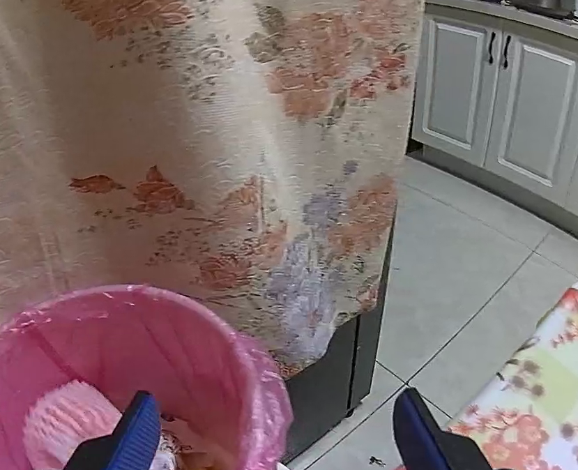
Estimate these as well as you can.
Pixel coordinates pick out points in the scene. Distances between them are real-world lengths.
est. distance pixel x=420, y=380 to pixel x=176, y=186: 0.888 m
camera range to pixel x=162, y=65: 0.261 m
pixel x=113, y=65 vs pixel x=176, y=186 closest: Pixel x=113, y=65
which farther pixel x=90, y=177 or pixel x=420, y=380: Pixel x=420, y=380
